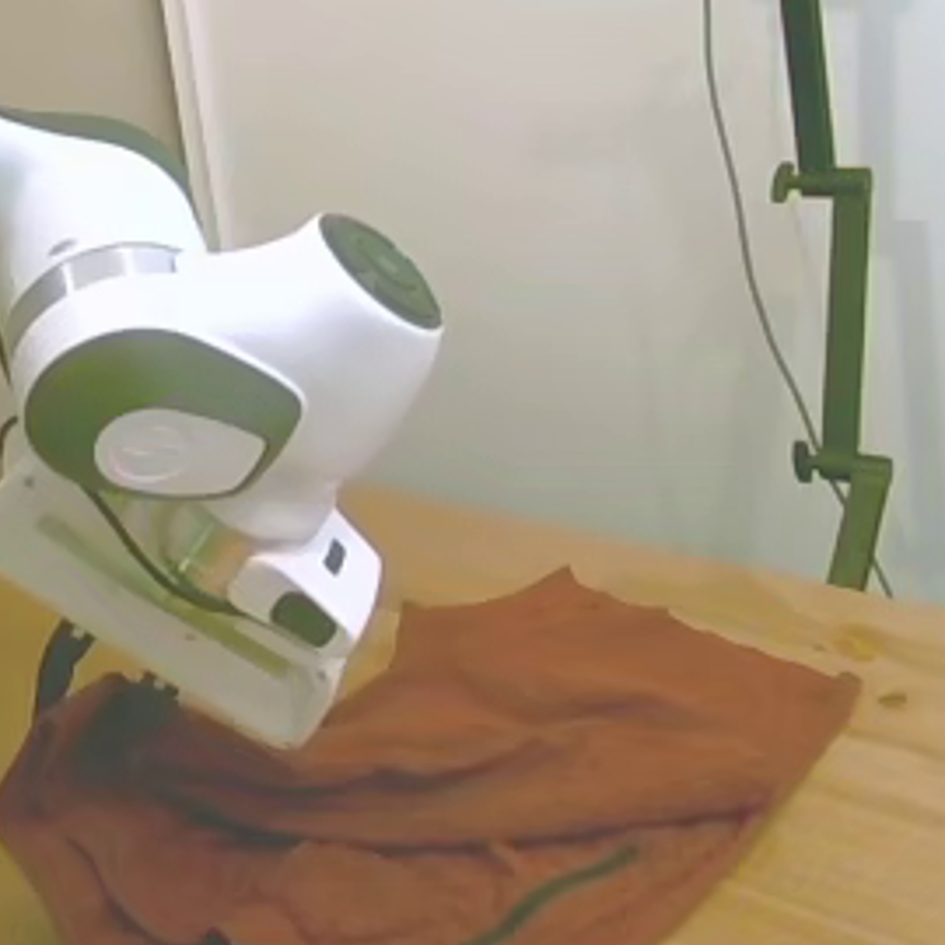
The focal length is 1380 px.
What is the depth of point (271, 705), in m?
0.674
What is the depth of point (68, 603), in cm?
67.9
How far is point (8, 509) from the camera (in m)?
0.664
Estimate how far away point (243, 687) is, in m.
0.673
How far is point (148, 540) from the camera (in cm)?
62.7
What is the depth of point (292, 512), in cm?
60.7
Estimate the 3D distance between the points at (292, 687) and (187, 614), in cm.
6.2
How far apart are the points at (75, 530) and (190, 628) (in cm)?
7.3
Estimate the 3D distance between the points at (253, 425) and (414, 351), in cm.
7.7
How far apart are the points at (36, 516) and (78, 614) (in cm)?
5.7
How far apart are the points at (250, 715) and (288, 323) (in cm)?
23.7
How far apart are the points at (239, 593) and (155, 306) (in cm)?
16.4
